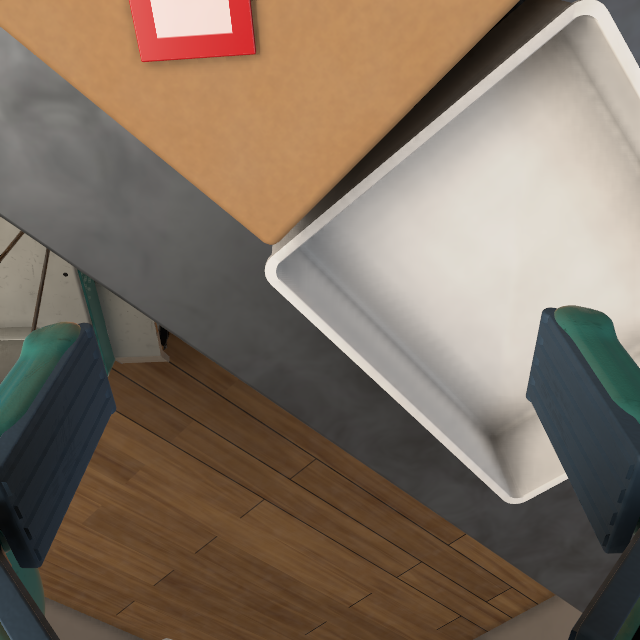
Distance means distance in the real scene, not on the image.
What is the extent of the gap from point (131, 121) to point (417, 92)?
0.158 metres

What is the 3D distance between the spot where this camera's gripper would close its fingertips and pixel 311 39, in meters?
0.234

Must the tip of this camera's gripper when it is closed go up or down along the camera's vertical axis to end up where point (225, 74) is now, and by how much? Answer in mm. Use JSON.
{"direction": "up", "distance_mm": 139}

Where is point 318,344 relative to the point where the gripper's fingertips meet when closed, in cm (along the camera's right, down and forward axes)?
(-0.1, 1.5, 43.9)

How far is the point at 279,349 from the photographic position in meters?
0.577

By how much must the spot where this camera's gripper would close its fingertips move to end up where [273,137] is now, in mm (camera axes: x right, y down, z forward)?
(-26, -112, 203)

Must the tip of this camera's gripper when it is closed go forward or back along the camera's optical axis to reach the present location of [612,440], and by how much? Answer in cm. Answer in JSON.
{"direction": "back", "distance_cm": 3.8}

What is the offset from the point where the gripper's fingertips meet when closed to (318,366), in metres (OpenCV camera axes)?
(-0.001, 0.037, 0.453)

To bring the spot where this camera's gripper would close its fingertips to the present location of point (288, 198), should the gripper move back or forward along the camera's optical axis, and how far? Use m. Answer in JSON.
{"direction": "forward", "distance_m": 0.222}

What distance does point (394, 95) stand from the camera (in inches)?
12.93

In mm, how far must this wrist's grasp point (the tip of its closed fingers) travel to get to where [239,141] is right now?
235

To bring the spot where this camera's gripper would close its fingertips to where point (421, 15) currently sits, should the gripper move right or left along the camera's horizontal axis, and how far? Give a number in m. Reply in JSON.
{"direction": "right", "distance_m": 0.052}

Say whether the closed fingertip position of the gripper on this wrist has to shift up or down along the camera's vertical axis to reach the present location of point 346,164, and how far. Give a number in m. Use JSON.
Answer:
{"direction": "up", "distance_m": 0.099}

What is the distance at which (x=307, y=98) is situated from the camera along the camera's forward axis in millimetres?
328

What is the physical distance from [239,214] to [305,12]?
117mm

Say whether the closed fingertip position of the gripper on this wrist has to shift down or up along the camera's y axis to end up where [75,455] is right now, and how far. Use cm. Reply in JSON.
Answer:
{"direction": "down", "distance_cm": 1.9}

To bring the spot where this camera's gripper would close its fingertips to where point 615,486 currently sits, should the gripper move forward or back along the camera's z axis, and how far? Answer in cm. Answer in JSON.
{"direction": "back", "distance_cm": 3.8}

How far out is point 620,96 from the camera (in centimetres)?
40.4

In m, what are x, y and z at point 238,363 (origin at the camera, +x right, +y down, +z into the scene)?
(-0.079, 0.042, 0.584)

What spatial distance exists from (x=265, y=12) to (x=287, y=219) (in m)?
0.113
